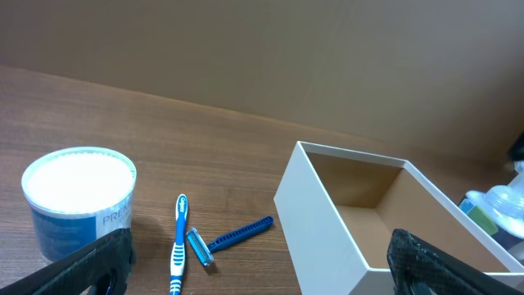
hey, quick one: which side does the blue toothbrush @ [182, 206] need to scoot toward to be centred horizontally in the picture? right
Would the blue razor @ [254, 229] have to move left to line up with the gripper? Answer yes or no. no
